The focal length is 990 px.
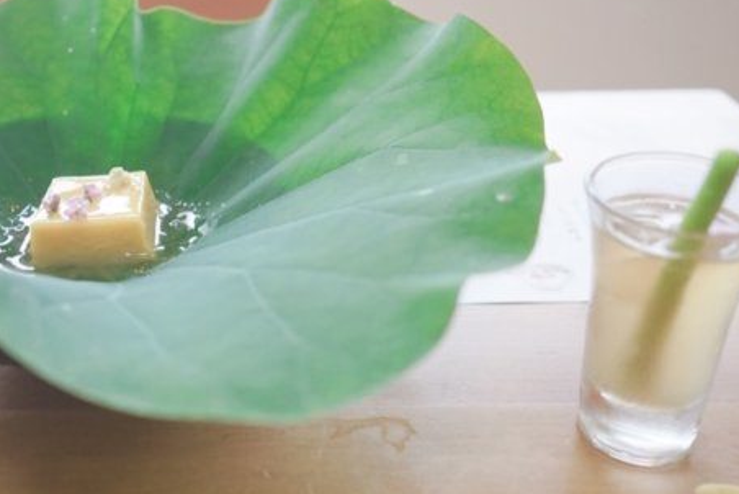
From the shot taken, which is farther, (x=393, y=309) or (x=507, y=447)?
(x=507, y=447)

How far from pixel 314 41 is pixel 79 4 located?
189 mm

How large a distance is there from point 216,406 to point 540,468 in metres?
0.25

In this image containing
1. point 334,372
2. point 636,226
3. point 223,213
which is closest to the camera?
point 334,372

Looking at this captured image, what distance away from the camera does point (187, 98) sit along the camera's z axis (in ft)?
2.33

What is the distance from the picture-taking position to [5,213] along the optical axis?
0.65m

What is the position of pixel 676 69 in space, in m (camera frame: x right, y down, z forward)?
(0.63, -0.37, 2.11)

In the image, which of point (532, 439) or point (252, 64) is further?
point (252, 64)

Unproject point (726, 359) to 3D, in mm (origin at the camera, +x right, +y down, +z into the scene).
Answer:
(229, 71, 674)

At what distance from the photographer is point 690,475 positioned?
58 centimetres

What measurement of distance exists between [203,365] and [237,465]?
0.55ft

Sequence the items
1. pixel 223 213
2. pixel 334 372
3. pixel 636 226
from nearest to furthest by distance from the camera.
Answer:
1. pixel 334 372
2. pixel 636 226
3. pixel 223 213

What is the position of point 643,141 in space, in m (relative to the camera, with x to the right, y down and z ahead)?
(0.26, -0.10, 0.97)

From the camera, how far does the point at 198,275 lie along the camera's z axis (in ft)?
1.59

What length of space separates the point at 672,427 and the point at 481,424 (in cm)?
10

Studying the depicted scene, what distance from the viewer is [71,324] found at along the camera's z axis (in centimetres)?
43

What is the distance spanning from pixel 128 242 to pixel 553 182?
0.43m

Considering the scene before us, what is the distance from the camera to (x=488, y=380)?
64 cm

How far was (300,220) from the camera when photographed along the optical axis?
53 cm

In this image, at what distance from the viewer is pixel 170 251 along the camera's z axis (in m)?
0.62

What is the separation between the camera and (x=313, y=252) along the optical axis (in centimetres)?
48

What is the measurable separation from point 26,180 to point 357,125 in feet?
0.79
